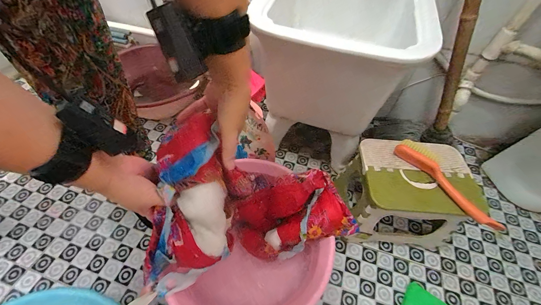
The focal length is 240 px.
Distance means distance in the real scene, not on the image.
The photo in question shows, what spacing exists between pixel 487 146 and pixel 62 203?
132.7 cm

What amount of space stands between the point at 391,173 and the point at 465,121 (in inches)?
23.11

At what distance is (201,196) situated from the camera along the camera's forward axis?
319 mm

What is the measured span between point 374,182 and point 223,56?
38.5 cm

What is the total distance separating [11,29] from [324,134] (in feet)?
2.242

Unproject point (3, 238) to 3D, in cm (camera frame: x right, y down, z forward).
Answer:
(-63.2, 20.4, 56.8)

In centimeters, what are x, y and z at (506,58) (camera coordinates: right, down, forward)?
(64.1, -25.5, 65.1)

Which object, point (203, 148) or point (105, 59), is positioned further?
point (105, 59)

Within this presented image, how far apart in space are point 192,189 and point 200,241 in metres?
0.088

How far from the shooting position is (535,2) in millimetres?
512

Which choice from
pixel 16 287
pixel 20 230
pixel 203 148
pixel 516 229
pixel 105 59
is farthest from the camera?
pixel 516 229

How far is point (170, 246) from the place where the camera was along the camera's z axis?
0.361m

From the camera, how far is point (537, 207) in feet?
2.271

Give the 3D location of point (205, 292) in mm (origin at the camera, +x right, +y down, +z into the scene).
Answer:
(-131, 282, 483)

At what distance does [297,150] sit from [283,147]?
47 mm

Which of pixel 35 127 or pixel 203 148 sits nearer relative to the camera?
pixel 35 127

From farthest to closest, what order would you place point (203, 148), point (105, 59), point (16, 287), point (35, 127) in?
point (16, 287) > point (105, 59) > point (203, 148) > point (35, 127)

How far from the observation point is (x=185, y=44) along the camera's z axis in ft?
0.798

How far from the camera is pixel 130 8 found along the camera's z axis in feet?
2.619

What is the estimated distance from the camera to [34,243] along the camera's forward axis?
0.564 meters

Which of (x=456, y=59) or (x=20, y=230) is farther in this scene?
(x=20, y=230)

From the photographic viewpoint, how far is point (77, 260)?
1.804ft

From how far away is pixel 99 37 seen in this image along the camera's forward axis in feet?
1.154
